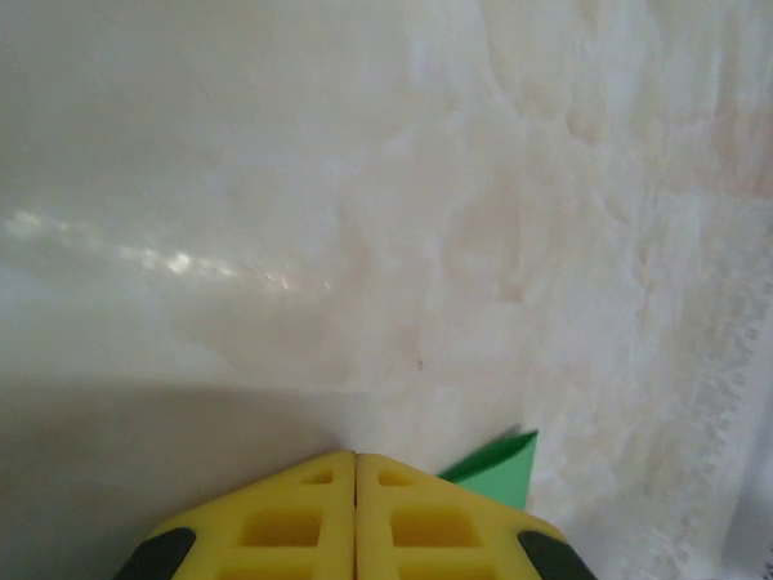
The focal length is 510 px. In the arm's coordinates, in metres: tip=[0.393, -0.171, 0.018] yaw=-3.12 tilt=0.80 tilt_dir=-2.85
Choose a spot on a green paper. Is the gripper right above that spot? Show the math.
Green paper: pixel (496, 469)
Going straight down, the gripper lands at: (346, 471)
Error right in the image ~ 0.050 m
Error up in the image ~ -0.021 m
Image right, in the arm's axes = (cos(yaw), sin(yaw)) = (cos(-3.12), sin(-3.12)) = (-1.000, -0.022)
Image up, in the arm's axes = (-sin(yaw), cos(yaw)) = (0.022, -1.000)
Move = error right * image right + error up * image up = 0.050 * (-1.000, -0.022) + (-0.021) * (0.022, -1.000) = (-0.050, 0.020) m
Goal = tip + move = (0.393, -0.171) + (-0.050, 0.020) = (0.343, -0.151) m
Distance to move = sqrt((-0.050)**2 + 0.020**2) = 0.054 m
Lined up (within 0.02 m)? 0.054 >= 0.02, so no
